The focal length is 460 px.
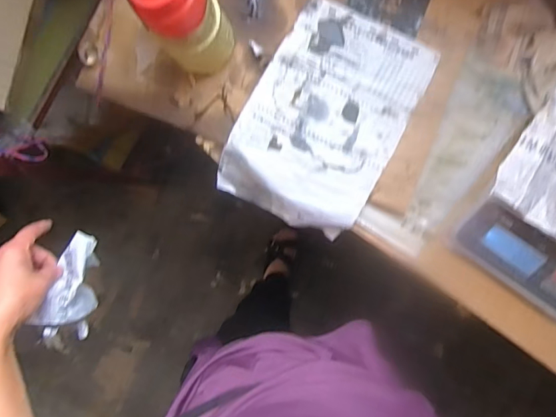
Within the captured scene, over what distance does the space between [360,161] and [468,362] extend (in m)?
1.008

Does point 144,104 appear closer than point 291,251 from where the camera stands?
Yes

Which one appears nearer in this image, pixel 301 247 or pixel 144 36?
pixel 144 36

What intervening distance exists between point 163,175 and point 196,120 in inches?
30.62

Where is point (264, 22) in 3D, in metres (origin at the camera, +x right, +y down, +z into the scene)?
(-0.017, -0.216, 0.524)

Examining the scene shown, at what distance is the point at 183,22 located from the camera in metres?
0.413

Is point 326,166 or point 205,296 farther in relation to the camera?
point 205,296

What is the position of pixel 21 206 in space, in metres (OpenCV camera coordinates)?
(-0.712, -0.005, 1.226)

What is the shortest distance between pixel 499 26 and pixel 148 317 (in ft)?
3.669

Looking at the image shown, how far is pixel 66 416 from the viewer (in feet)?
4.256

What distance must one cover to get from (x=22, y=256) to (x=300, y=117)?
0.339 meters

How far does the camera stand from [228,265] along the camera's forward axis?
1.307m

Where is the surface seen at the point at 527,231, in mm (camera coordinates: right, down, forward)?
(258, 24, 490)

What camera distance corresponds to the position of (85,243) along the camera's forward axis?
0.536 metres

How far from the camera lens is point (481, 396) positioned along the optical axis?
1.312 metres

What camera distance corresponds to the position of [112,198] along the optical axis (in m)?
1.306

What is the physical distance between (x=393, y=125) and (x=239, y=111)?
0.572ft

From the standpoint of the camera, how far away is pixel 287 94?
20.29 inches

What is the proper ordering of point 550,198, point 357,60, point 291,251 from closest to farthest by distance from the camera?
point 550,198, point 357,60, point 291,251

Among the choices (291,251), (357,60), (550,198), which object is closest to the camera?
(550,198)

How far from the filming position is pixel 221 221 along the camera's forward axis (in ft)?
4.284

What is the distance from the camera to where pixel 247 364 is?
0.463 m

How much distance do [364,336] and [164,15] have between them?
378 millimetres
